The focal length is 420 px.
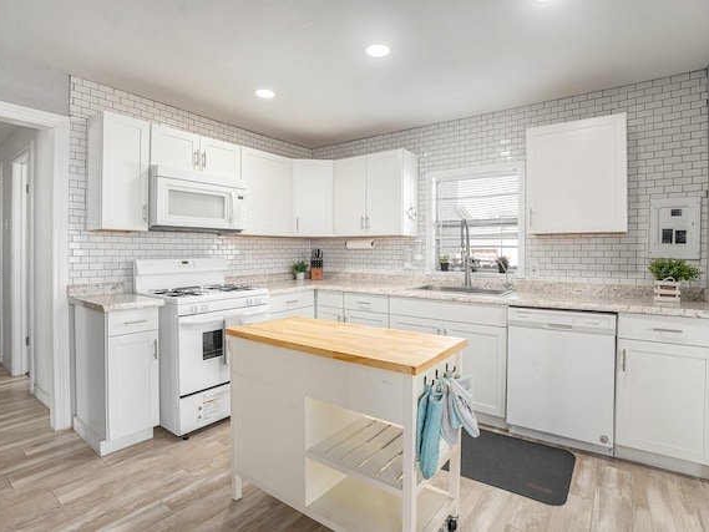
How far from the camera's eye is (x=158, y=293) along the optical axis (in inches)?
126

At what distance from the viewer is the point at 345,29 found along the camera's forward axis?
234cm

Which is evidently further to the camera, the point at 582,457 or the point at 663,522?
the point at 582,457

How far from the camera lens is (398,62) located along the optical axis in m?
2.74

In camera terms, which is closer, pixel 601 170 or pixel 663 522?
pixel 663 522

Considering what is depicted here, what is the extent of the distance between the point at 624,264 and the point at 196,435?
10.9ft

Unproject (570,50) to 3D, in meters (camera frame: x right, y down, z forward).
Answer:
(1.31, -1.31, 2.55)

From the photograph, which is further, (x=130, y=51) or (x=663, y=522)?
(x=130, y=51)

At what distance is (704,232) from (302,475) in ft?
9.86

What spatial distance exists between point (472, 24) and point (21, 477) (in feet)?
11.6

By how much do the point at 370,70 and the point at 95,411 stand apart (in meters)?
2.92

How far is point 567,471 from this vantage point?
7.98 feet

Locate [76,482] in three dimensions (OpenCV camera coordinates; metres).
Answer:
(-1.53, 1.19, 2.30)

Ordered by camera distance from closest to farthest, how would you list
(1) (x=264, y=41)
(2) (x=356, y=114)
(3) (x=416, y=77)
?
(1) (x=264, y=41) < (3) (x=416, y=77) < (2) (x=356, y=114)

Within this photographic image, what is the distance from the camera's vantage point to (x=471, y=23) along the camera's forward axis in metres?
2.26

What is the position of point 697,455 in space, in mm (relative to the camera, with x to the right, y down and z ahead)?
(1899, 1050, 2327)

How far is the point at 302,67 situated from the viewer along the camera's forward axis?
2.83 m

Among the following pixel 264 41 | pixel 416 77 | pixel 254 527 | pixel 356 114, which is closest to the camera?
pixel 254 527

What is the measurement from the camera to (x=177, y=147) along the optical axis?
10.7 feet

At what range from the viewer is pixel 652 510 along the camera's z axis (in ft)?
6.77

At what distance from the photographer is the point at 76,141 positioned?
117 inches

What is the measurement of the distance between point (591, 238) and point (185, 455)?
10.7 feet

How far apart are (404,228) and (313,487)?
2617 mm
